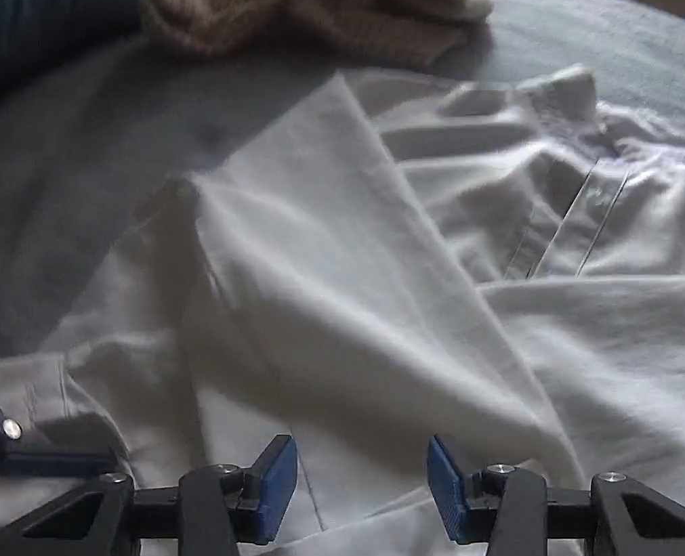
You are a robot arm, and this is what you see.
* **the white shirt at pixel (639,349) depth estimate:** 0.21 metres
* **the point at (343,543) depth estimate:** 0.16 metres
* **the point at (5,99) depth estimate:** 0.49 metres
